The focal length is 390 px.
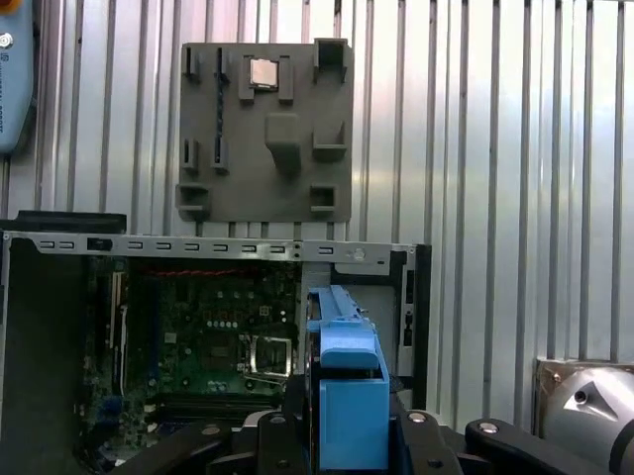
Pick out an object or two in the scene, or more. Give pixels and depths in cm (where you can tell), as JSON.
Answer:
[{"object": "small square chip", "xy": [263, 72], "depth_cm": 46.7}, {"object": "grey fixture tray", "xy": [265, 139]}]

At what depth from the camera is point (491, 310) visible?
485mm

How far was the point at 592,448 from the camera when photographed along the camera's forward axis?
0.41m

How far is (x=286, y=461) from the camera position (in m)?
0.09

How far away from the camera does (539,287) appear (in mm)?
487

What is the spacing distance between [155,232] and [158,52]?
8.83 inches

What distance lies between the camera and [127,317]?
388mm

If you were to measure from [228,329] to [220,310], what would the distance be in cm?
2.4

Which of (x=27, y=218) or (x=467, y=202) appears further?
(x=467, y=202)

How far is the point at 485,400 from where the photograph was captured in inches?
19.00

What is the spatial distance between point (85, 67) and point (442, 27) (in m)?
0.45

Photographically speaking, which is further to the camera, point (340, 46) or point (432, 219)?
point (432, 219)

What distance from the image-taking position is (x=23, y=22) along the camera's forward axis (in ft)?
1.46

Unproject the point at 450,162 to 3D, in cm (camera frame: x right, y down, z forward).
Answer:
(16.9, -9.8, 48.8)

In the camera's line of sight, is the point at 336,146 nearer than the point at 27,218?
No

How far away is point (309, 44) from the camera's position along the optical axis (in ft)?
1.57

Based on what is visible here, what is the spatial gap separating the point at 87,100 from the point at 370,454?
528 millimetres

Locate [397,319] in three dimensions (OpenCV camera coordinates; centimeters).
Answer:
(6.7, 6.2, 31.7)
